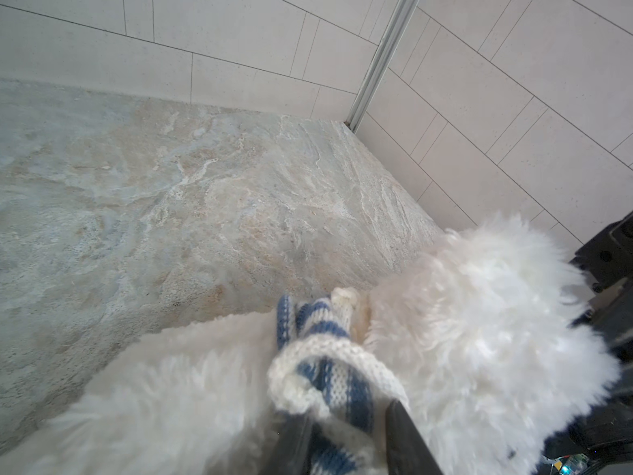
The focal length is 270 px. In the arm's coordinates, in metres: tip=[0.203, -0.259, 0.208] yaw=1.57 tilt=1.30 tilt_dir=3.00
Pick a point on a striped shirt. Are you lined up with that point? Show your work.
Striped shirt: pixel (326, 379)
Where the gripper would land if it went straight down: (345, 416)
Error right in the image ≈ -0.013 m
Error up in the image ≈ 0.004 m
Image right, in the arm's axes = (cos(yaw), sin(yaw)) = (cos(1.57), sin(1.57)) = (0.001, 1.000)
Image up, in the arm's axes = (-sin(yaw), cos(yaw)) = (-1.000, 0.001)
Move = error right × image right + error up × image up = -0.013 × (0.001, 1.000) + 0.004 × (-1.000, 0.001) = (-0.004, -0.013) m
Target = tip + move = (0.203, -0.259) + (-0.004, -0.013) = (0.199, -0.272) m
Length of the move = √((-0.004)² + (-0.013)²) = 0.014 m
Lined up (within 0.02 m)? 0.014 < 0.02, so yes
